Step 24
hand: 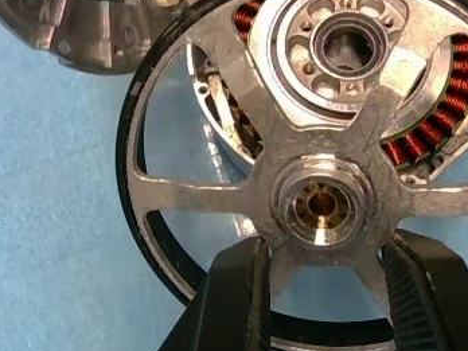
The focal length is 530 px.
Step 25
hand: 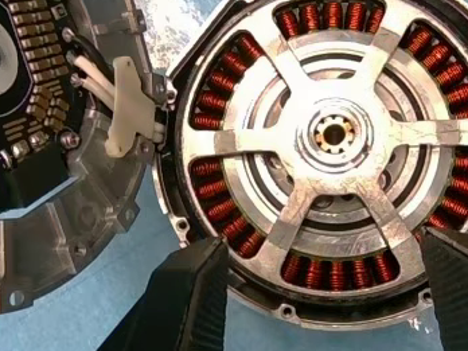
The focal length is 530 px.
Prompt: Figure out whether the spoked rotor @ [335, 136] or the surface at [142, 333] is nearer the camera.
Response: The surface at [142, 333].

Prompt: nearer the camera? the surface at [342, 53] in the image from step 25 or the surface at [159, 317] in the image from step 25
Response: The surface at [159, 317] in the image from step 25.

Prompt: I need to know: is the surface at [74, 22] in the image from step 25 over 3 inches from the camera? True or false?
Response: True.

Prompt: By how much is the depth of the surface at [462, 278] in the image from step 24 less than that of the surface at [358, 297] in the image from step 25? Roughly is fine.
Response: 2 inches.

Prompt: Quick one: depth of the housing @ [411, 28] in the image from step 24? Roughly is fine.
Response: Approx. 3 inches.

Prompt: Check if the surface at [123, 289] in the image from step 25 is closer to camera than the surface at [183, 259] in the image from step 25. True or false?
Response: False.

